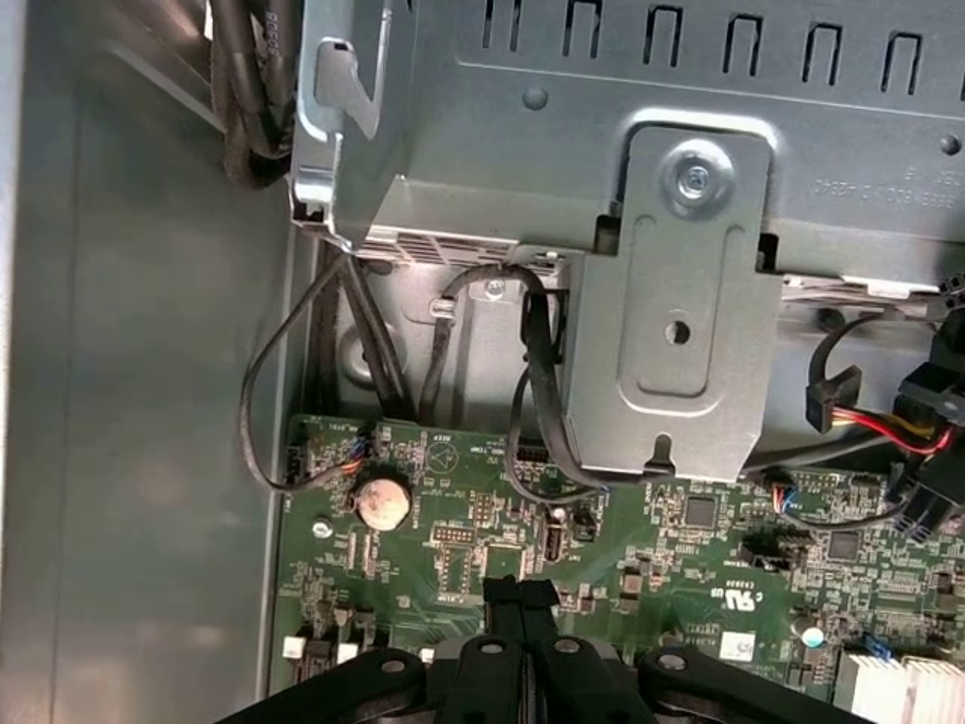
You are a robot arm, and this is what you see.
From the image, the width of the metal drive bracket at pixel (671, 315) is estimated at 4.9 cm.
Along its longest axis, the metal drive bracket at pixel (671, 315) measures 7.9 cm.
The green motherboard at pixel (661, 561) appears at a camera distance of 23.4 cm.
